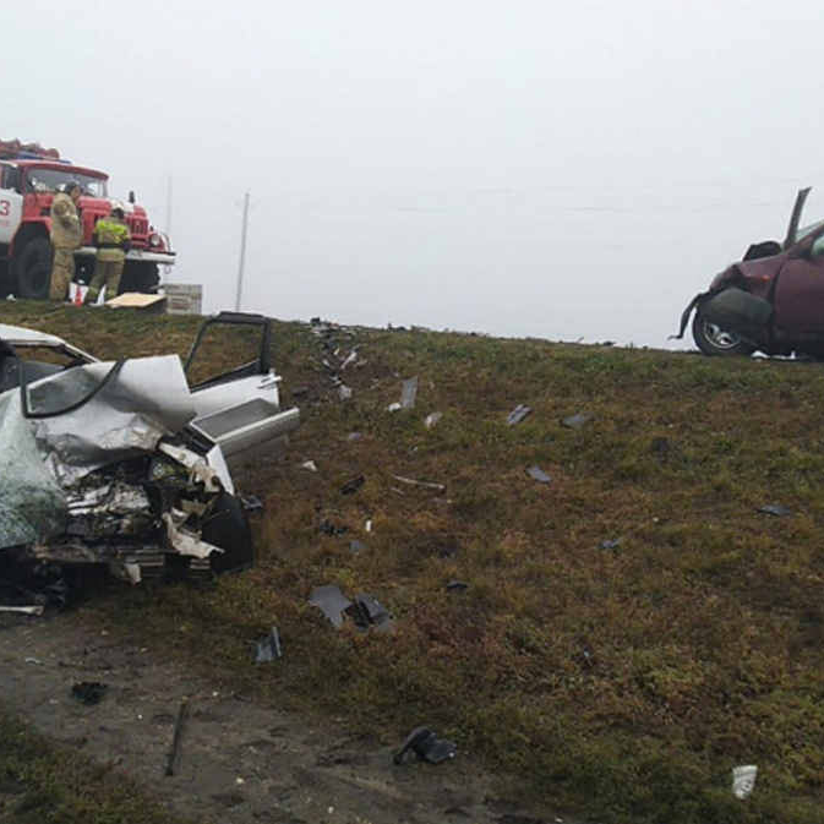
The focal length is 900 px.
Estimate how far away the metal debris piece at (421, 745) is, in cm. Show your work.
Edge pixels: (394, 751), (457, 752)
Actual size ≈ 25.0 cm
Size in the image = sqrt((457 - 394)^2 + (752 - 751)^2) = 63 px
Depth = focal length * actual size / size in the image = 900 * 25.0 / 63 = 357.1 cm
